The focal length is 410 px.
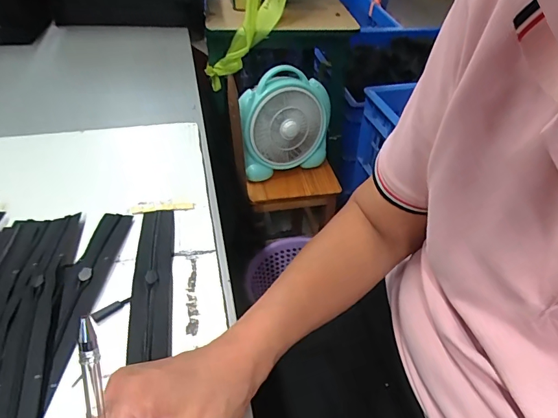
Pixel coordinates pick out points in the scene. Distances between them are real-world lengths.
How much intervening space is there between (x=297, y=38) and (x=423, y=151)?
685 millimetres

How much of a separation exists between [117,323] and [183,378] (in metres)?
0.128

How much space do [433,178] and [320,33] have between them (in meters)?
0.696

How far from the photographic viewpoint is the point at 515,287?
25.1cm

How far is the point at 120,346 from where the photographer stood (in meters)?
0.328

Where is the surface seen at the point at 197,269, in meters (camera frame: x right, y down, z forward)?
(-0.075, 0.057, 0.385)

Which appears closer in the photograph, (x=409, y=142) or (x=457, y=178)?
(x=457, y=178)

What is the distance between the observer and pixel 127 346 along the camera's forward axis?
0.331m

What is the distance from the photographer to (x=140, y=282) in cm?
36.2

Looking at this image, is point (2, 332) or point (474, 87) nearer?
point (474, 87)

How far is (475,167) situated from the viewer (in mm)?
249

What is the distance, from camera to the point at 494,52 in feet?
0.714

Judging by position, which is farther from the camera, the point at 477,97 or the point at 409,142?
the point at 409,142

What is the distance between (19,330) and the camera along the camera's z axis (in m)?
0.320

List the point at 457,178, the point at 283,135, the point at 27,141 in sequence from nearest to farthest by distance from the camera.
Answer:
1. the point at 457,178
2. the point at 27,141
3. the point at 283,135

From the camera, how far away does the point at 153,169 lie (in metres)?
0.623

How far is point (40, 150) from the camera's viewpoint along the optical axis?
0.547 m

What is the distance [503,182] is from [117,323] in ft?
1.001

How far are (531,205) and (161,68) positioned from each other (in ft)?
2.464

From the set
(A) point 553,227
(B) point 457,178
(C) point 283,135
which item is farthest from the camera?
(C) point 283,135

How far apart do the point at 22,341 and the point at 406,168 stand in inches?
12.69

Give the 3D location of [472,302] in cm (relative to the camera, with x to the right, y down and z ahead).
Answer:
(13.4, 6.5, 27.9)

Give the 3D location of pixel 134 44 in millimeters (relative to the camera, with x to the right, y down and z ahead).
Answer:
(-287, -329, 824)
